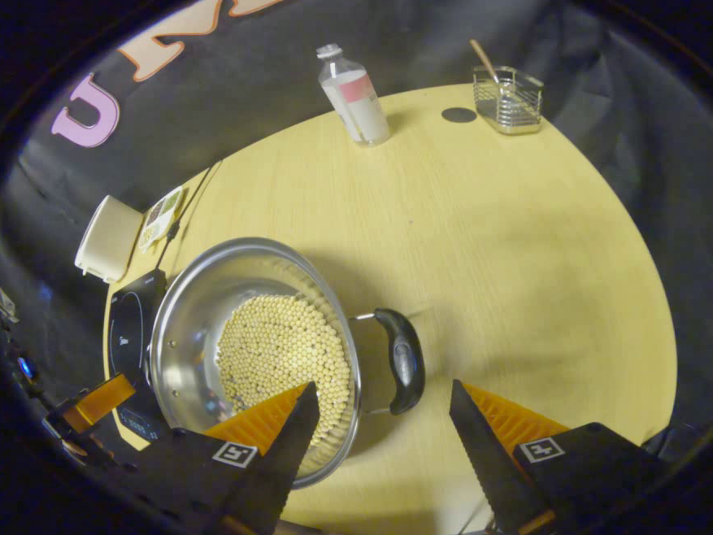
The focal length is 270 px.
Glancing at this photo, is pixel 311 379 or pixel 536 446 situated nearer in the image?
pixel 536 446

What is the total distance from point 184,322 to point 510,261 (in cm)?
38.5

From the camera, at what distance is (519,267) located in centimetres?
21.6

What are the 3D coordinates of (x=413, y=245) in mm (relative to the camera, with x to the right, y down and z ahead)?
(58, -26, 264)

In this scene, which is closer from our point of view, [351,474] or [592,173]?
[351,474]

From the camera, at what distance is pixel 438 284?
0.24 metres

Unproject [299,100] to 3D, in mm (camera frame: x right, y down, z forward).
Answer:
(-121, -371, 405)

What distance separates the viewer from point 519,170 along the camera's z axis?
257 millimetres

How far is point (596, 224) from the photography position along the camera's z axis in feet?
0.64

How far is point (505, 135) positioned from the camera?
0.933 feet

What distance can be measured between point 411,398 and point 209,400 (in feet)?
0.91

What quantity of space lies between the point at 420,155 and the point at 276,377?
1.175 feet

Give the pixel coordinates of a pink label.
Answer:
(353, 94)

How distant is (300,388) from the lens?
0.435 feet

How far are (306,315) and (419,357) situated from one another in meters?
0.15

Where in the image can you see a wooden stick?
(484, 58)

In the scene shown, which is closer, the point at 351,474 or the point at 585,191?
the point at 351,474

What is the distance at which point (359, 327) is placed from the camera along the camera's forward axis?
9.66 inches

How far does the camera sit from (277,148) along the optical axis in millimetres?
446
